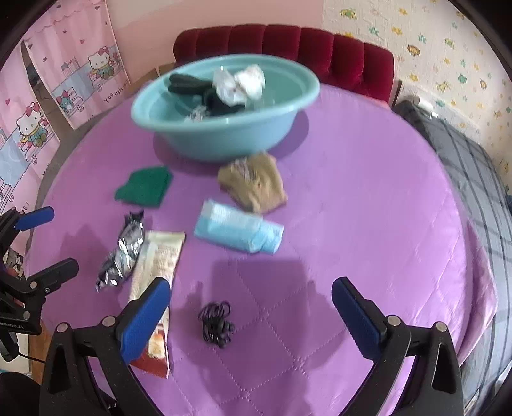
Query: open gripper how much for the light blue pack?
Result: 0.04 m.
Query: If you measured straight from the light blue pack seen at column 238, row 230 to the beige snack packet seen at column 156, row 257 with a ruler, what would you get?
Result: 0.09 m.
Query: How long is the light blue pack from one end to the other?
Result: 0.09 m.
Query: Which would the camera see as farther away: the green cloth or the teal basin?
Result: The green cloth.
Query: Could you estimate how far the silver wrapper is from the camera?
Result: 0.19 m.
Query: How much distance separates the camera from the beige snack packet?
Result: 0.19 m.
